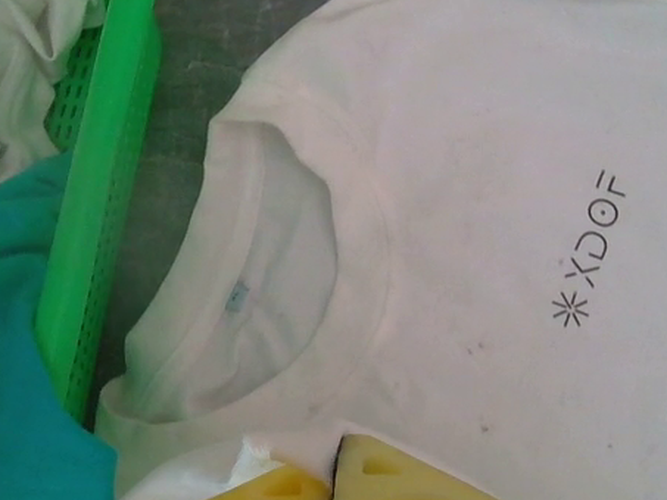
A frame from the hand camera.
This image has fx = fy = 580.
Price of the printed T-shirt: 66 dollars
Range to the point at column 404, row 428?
about 27.5 cm
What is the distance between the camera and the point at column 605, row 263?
about 27.9 cm
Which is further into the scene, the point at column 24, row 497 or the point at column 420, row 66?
the point at column 420, row 66
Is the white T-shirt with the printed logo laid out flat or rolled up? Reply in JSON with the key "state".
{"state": "laid out flat"}
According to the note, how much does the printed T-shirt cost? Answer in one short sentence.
The printed T-shirt costs 66 dollars.
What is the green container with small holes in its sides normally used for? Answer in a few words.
holding or carrying things
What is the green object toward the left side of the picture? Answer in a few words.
a green plastic basket
